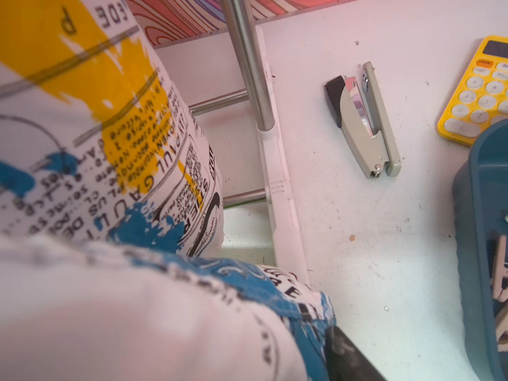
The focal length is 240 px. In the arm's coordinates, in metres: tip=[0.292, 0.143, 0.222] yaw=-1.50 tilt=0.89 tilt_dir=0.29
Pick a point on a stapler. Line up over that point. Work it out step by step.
Stapler: at (353, 97)
Spot straight below the gripper: (290, 323)
Offset right in the picture ≈ 0.105 m
Offset up in the picture ≈ 0.256 m
Picture right, in the arm's axes = (cos(yaw), sin(yaw)) = (cos(-1.50), sin(-1.50)) = (0.071, -0.997)
Picture up, in the arm's axes = (-sin(yaw), cos(yaw)) = (0.997, 0.071)
Move = offset right * picture right + offset up * picture up = 0.105 * (0.071, -0.997) + 0.256 * (0.997, 0.071) = (0.263, -0.087) m
New position = tip + move = (0.292, 0.143) + (0.263, -0.087) = (0.555, 0.056) m
Distance to move = sqrt(0.263^2 + (-0.087)^2) = 0.277 m
Lined up before moving (within 0.02 m)? 0.277 >= 0.02, so no
